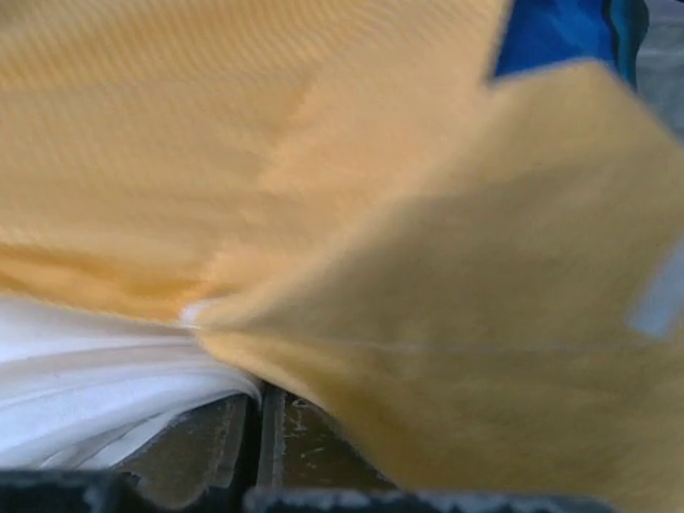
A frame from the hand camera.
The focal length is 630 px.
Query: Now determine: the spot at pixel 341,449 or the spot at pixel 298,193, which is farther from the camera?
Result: The spot at pixel 298,193
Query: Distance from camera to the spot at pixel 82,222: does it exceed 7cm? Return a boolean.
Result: True
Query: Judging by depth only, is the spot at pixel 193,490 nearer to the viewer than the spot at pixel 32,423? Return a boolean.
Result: True
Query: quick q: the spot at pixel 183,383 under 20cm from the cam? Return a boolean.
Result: True
